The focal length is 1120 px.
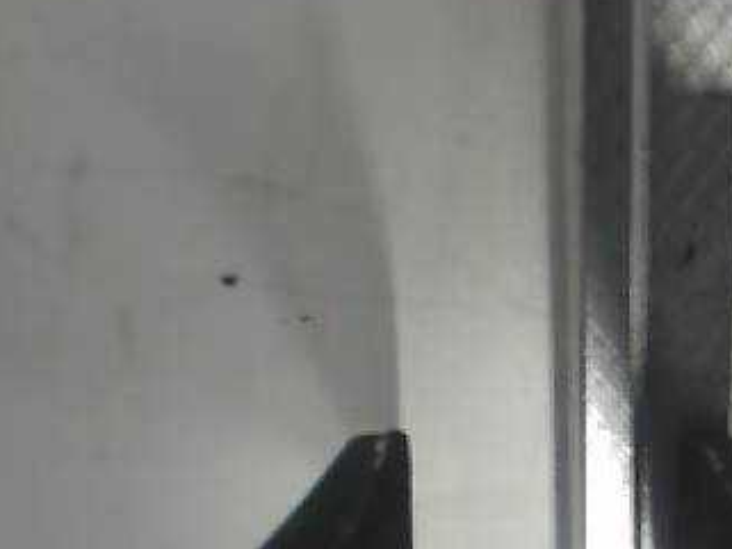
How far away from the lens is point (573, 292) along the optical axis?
98mm

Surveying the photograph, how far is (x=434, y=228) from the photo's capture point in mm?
97

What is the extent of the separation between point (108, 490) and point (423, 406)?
0.034 metres

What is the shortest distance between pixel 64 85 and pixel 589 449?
0.189 ft

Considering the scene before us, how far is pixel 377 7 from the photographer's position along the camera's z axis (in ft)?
0.292

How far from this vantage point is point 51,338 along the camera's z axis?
0.110m

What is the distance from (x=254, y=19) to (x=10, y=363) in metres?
0.042

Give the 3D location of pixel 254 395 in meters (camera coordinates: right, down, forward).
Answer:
(-0.010, 0.011, 0.108)

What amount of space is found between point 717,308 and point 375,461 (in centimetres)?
3.7

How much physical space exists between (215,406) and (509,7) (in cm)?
4.7

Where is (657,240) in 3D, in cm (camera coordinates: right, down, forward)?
(2.5, -0.3, 9.4)

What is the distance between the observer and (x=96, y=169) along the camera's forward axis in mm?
102

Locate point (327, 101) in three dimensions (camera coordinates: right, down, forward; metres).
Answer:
(-0.003, -0.014, 0.093)

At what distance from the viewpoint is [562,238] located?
0.096 meters

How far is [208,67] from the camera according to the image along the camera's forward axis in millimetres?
98

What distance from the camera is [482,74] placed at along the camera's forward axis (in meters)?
0.090

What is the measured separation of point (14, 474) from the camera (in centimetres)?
11.8
